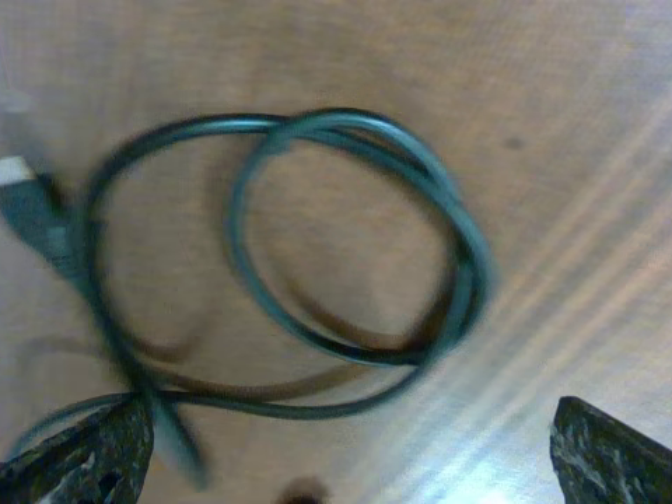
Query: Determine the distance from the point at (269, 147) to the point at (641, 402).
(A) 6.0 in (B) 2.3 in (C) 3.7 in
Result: A
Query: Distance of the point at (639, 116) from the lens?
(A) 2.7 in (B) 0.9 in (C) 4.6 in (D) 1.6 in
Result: C
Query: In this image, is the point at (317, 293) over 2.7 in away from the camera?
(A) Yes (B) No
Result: A
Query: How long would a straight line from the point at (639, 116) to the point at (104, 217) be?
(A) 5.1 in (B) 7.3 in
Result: B
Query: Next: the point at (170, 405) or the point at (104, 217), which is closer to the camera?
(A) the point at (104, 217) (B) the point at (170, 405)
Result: A
